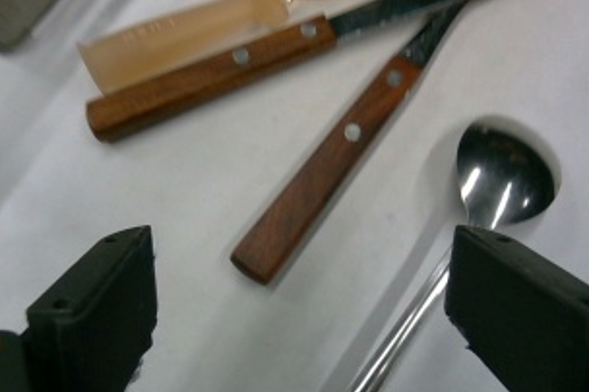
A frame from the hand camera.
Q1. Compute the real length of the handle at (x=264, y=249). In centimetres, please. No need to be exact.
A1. 10 centimetres

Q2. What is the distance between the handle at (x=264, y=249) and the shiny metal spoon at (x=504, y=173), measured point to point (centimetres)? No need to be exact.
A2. 9 centimetres

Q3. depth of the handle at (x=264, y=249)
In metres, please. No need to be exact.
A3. 0.14 metres

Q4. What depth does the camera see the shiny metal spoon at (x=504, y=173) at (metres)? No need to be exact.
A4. 0.14 metres

